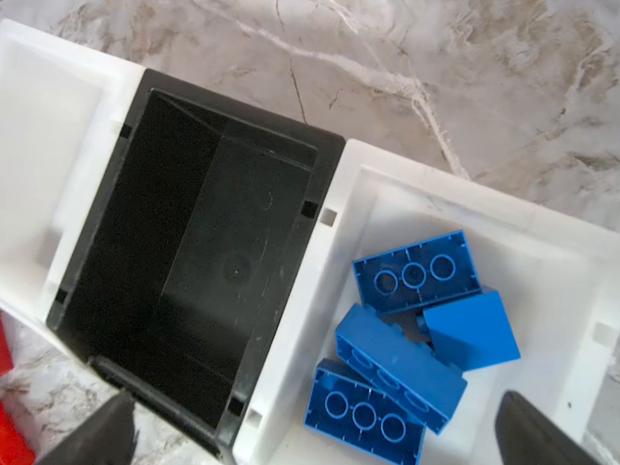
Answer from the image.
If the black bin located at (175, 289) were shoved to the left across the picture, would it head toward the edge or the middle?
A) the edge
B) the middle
A
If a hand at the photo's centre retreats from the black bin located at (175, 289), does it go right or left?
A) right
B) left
A
